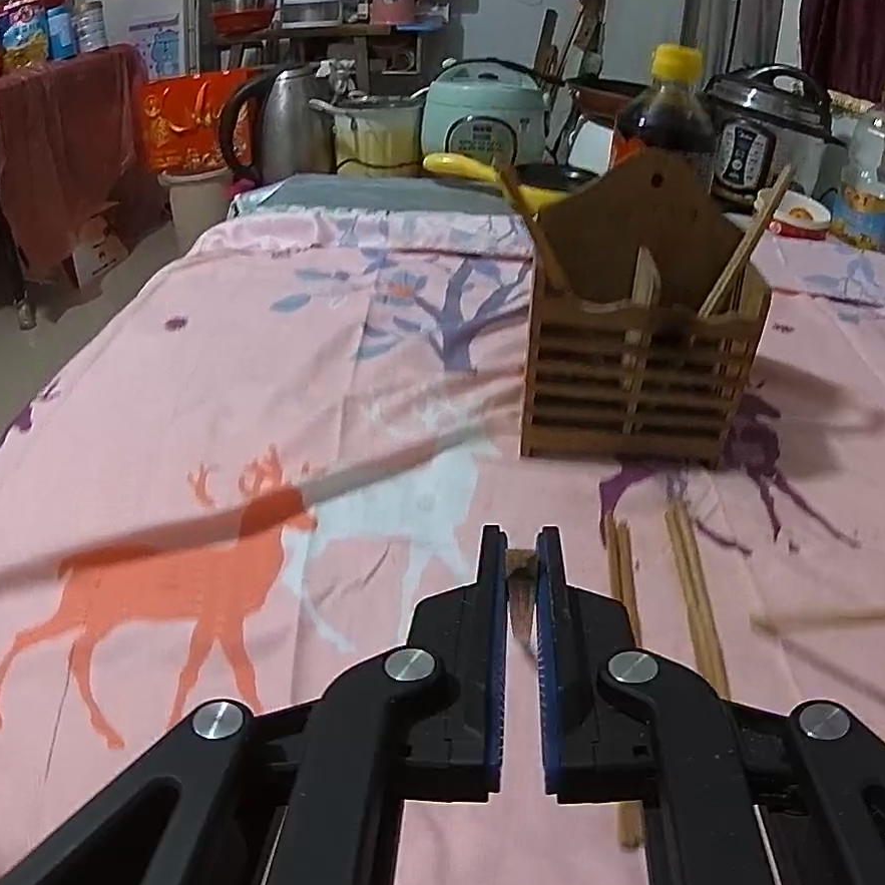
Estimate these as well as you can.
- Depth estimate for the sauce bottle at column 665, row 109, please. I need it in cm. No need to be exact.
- 38 centimetres
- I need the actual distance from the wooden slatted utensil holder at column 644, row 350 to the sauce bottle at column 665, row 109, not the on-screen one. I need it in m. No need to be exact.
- 0.16 metres
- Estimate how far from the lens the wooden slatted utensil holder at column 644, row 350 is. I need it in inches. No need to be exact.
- 15 inches
